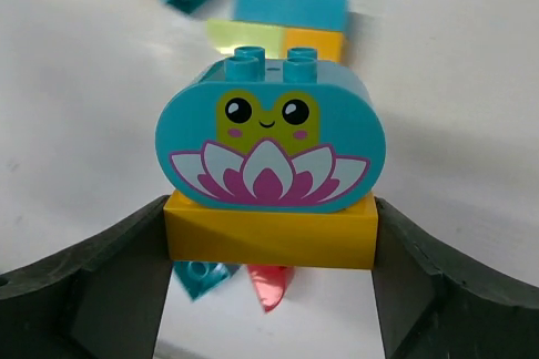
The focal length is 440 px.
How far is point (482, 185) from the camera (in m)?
0.252
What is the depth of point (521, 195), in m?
0.248
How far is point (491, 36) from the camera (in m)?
0.247
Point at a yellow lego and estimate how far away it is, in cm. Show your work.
Location: (207, 235)
Edge pixels: (166, 228), (376, 231)
Apparent span = sqrt((376 - 166)^2 + (231 - 228)^2) = 210 px
Real span: about 6.2 cm
Depth = focal length * real span / apparent span = 440 * 6.2 / 210 = 13.0 cm
